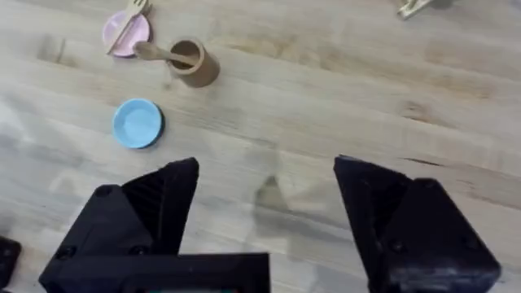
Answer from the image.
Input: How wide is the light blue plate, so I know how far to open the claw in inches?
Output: 3.2 inches.
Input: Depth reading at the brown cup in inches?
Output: 17.0 inches.
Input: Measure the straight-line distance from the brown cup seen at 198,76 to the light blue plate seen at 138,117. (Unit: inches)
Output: 4.8 inches.
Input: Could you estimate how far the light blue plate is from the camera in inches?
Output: 18.4 inches.
